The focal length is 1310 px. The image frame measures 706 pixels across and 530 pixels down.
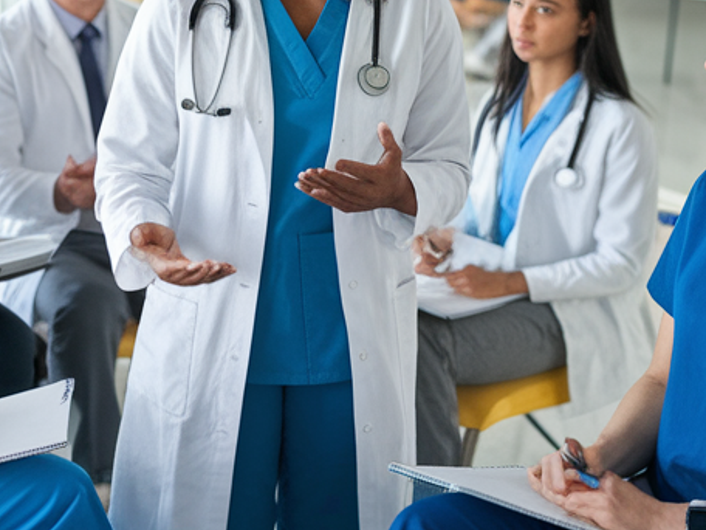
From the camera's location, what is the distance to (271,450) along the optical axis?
204 centimetres

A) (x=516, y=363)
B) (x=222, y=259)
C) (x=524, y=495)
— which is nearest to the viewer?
(x=524, y=495)

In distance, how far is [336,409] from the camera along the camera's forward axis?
6.67 feet

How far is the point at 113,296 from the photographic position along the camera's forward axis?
283cm

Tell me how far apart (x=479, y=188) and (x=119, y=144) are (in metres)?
1.19

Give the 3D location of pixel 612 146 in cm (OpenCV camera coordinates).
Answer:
(53, -25, 281)

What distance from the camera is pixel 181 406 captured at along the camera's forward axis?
198 centimetres

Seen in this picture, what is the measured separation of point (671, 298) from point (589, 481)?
0.32 m

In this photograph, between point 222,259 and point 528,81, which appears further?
point 528,81

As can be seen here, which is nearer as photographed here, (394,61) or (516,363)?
(394,61)

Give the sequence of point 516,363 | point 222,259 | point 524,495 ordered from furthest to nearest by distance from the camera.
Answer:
point 516,363
point 222,259
point 524,495

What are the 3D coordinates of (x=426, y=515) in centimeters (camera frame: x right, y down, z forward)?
(9, 32, 172)

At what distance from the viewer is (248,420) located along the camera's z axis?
2008mm

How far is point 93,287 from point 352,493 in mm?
982

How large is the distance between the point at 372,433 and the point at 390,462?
0.05 meters

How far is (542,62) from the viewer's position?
9.75 ft

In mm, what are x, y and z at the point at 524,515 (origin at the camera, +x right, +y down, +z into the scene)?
(218, 325, 1762)

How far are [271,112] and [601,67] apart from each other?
1140 millimetres

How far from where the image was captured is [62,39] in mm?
3262

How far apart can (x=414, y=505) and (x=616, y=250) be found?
3.89 ft

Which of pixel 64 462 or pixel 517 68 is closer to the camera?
pixel 64 462

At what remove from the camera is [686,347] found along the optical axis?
1832mm

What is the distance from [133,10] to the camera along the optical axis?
360 cm
